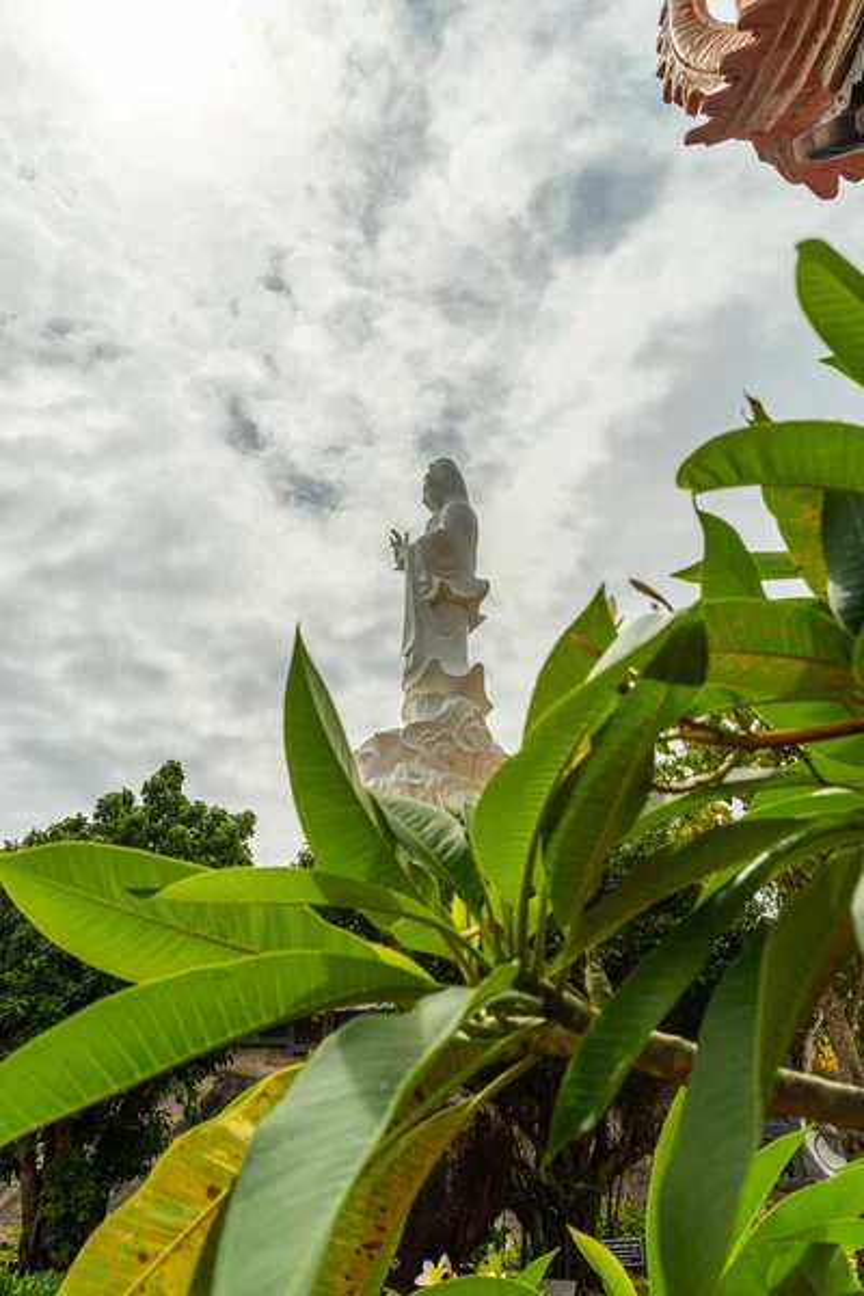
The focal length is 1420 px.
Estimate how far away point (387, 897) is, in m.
0.929
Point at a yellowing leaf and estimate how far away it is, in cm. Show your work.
Pixel: (173, 1206)
Endpoints: (100, 1294), (297, 1065)
Span in the image = sqrt((297 - 100)^2 + (1294 - 1065)^2) = 302 px
True span ≈ 19.4 cm
Distance from the camera = focal length * true span / span in the image = 1420 * 19.4 / 302 = 91.2 cm
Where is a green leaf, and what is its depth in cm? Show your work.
Pixel: (716, 1135)
Endpoints: (685, 1294), (759, 936)
Span in the image = sqrt((759 - 685)^2 + (1294 - 936)^2) = 366 px
True span ≈ 22.5 cm
Distance from the camera = focal length * true span / span in the image = 1420 * 22.5 / 366 = 87.3 cm
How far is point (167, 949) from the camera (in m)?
0.922
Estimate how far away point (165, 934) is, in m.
0.921
